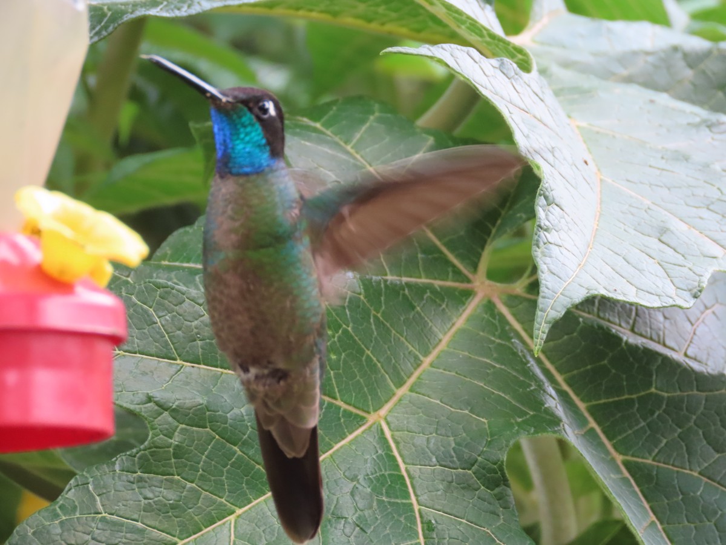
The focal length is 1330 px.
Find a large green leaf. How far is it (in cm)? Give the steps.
Location: (151, 181)
Edges: (84, 197), (203, 170)
Size in the image = sqrt((203 - 84)^2 + (197 - 170)^2) = 122 px
True size ≈ 4.8 cm
Distance from the camera = focal length * true size / size in the image = 1330 * 4.8 / 122 = 52.3 cm
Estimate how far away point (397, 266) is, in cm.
40.0
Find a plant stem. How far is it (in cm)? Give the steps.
Location: (111, 88)
Edges: (79, 192), (131, 21)
Size in the image = sqrt((131 - 79)^2 + (192 - 21)^2) = 179 px
True size ≈ 7.1 cm
Distance from the camera = focal length * true size / size in the image = 1330 * 7.1 / 179 = 52.8 cm
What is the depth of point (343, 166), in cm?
40.6
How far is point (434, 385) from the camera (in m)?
0.38
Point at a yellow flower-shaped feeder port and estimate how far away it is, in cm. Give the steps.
Location: (76, 235)
Edges: (15, 200), (135, 266)
Size in the image = sqrt((135 - 15)^2 + (266 - 200)^2) = 137 px
True size ≈ 2.8 cm
Distance from the camera = focal length * true size / size in the image = 1330 * 2.8 / 137 = 27.2 cm
